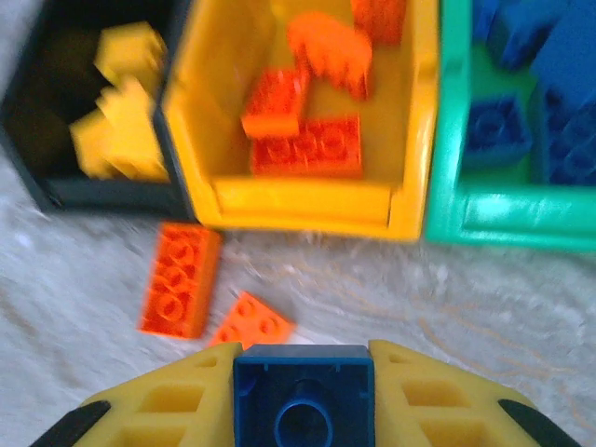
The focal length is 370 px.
[INFO] real length of the red-orange lego at column 179, row 293: 6.4 centimeters
[INFO] the red-orange lego at column 179, row 293 grip opening: 3.5 centimeters
[INFO] the blue brick at column 499, row 137 distance from the yellow-orange bin at column 235, row 37: 15.6 centimeters
